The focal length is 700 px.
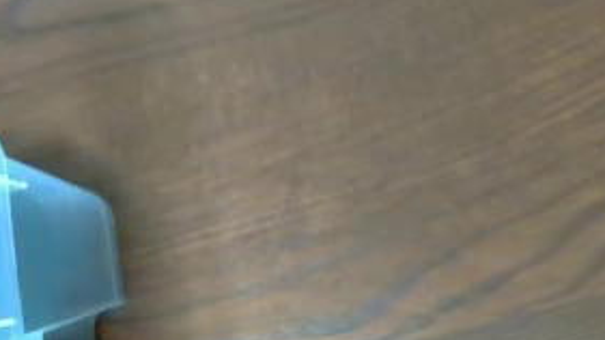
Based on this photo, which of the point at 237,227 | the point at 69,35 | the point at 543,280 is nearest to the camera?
the point at 543,280

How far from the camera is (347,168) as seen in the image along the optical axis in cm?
38.8

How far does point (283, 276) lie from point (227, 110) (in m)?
0.10

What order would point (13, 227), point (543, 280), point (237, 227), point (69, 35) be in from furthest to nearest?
1. point (69, 35)
2. point (237, 227)
3. point (543, 280)
4. point (13, 227)

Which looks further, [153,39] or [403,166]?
[153,39]

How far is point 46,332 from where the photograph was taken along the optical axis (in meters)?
0.32

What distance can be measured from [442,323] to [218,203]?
14.1 cm

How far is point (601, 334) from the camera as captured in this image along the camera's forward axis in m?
0.35

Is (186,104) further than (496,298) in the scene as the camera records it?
Yes

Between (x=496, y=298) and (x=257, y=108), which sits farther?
(x=257, y=108)

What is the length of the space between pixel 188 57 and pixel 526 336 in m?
0.25

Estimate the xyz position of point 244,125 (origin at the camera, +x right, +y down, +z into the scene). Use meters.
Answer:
(-0.032, -0.025, 0.403)

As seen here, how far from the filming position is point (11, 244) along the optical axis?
278 millimetres

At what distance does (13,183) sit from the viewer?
0.29m

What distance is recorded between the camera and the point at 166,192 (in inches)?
16.05

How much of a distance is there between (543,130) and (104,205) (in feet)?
0.82

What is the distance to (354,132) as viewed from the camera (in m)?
0.39

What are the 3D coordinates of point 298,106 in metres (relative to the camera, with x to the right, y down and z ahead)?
(-0.002, -0.036, 0.398)

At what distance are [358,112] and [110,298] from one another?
17.2cm

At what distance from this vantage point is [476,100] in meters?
0.38

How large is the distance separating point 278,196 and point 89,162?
0.12 m

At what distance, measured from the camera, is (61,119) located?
428 millimetres

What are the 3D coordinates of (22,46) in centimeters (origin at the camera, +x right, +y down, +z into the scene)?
(-17.1, -7.6, 43.9)
